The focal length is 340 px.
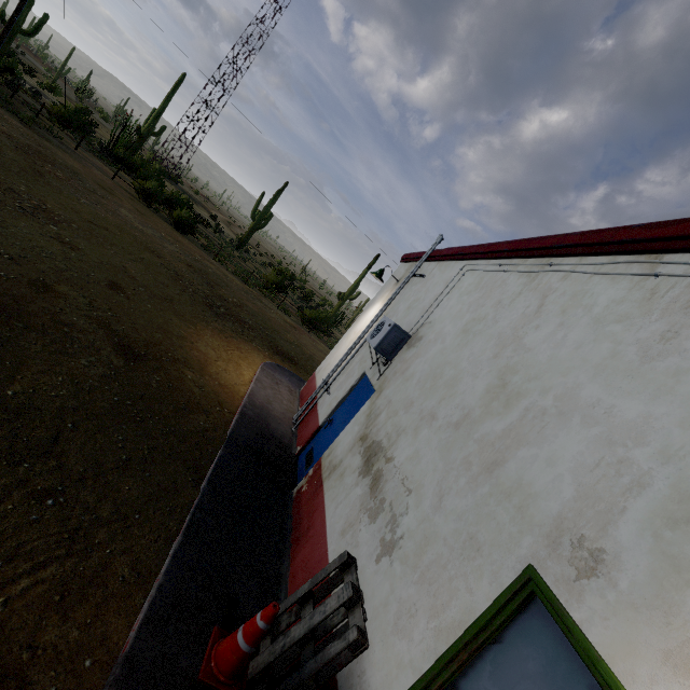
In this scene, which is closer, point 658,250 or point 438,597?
point 438,597

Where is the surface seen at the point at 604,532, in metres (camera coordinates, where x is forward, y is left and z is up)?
(1.80, -1.35, -0.98)

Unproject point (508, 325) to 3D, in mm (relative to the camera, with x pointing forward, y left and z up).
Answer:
(3658, -1732, 211)

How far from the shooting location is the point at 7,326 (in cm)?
457

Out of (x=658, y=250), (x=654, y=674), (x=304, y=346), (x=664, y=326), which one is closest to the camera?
(x=654, y=674)

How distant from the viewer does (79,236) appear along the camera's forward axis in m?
8.83

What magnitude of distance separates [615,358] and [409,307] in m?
4.49

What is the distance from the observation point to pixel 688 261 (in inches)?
92.7

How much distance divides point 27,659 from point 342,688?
2.10 metres

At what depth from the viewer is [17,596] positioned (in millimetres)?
2432

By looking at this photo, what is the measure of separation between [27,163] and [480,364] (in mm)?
15443

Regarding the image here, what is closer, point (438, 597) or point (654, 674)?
point (654, 674)

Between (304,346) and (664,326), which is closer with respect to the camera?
(664,326)

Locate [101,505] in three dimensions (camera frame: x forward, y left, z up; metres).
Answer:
(3.40, 2.39, -1.58)

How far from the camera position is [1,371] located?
3.94 meters

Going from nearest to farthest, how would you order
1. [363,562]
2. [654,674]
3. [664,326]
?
[654,674]
[664,326]
[363,562]

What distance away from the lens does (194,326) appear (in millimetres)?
9086

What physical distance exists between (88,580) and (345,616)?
213 cm

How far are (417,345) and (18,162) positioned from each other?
13934 millimetres

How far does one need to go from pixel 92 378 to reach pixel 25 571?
2.76 m

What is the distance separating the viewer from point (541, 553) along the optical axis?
1.98 meters

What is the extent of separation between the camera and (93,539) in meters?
3.09

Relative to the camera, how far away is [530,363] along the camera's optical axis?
3018 mm
